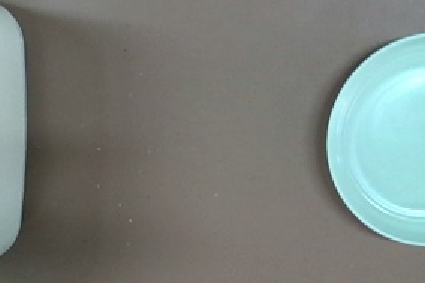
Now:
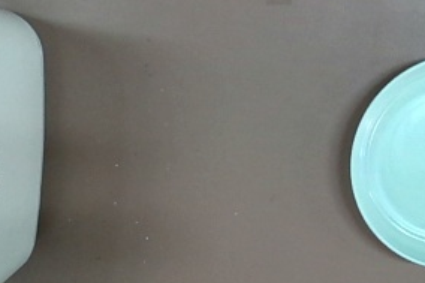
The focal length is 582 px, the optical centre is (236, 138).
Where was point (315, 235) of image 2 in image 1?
[294, 214]
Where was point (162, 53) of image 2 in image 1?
[141, 38]
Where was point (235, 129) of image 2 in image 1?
[214, 111]
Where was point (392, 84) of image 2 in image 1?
[366, 64]
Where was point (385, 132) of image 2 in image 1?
[361, 111]
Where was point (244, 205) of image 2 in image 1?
[225, 186]
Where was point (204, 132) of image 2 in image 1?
[184, 115]
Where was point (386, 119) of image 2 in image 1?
[362, 98]
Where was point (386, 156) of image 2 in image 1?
[363, 135]
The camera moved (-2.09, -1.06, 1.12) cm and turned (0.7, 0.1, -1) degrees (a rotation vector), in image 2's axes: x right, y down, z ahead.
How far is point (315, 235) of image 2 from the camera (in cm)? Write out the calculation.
Same point in image 1: (294, 214)
Lens distortion: small
Without the rotation = (294, 214) rotated by (-0.7, -0.1, 1) degrees = (292, 222)
Disparity in x = 292 - 315 = -23 px
Pixels from centre = 292 - 236 = 56 px
Depth = (focal length · move right - pixels from centre · move ahead) / disparity = (582 · (-2.09) - 56 · 1.12) / (-23) = (-1216.38 - 62.72) / (-23) = -1279.1 / (-23) = 55.6 cm
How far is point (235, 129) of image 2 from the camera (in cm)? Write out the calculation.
Same point in image 1: (214, 111)
Lens distortion: small
Without the rotation = (214, 111) rotated by (-0.7, -0.1, 1) degrees = (213, 118)
Disparity in x = 213 - 235 = -22 px
Pixels from centre = 213 - 236 = -23 px
Depth = (focal length · move right - pixels from centre · move ahead) / disparity = (582 · (-2.09) - (-23) · 1.12) / (-22) = (-1216.38 - (-25.76)) / (-22) = -1190.62 / (-22) = 54.1 cm
